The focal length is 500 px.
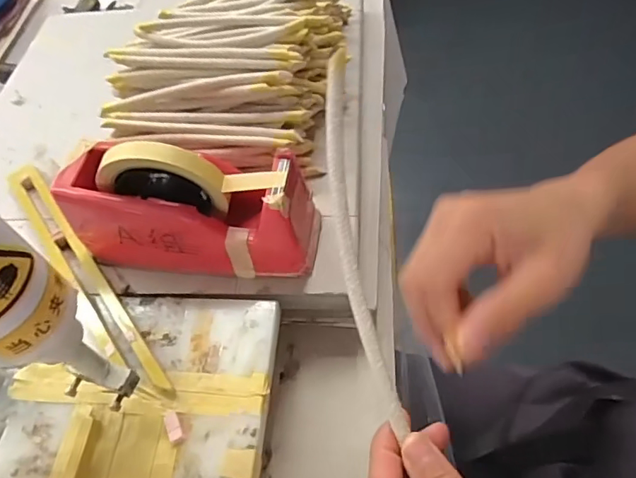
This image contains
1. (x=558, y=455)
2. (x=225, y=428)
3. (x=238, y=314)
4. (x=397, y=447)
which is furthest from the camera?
(x=558, y=455)

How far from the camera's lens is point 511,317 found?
0.856 ft

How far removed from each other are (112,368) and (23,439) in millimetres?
106

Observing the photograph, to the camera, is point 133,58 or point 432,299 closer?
point 432,299

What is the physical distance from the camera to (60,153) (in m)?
0.539

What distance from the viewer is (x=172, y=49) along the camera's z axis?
0.476 meters

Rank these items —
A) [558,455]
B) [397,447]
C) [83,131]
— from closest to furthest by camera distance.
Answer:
[397,447], [558,455], [83,131]

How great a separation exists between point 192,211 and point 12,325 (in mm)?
168

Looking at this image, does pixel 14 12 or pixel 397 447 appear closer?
pixel 397 447

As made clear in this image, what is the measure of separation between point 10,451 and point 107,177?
217mm

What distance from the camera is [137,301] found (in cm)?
43.1

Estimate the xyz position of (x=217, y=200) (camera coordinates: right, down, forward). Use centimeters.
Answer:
(-7.9, -3.0, 39.2)

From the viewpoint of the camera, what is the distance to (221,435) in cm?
36.3

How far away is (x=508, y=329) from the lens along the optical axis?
260 mm

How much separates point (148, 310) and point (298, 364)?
0.141 meters

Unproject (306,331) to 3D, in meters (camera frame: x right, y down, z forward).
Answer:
(-0.011, 0.087, 0.467)

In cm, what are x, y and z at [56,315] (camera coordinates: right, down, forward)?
(-13.5, 3.9, 25.6)

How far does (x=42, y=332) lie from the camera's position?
251mm

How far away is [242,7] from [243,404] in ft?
1.230

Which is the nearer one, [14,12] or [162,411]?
[162,411]

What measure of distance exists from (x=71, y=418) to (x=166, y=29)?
0.365 meters

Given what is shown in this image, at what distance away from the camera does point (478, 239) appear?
26.3 centimetres

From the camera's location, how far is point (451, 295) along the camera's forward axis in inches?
10.51
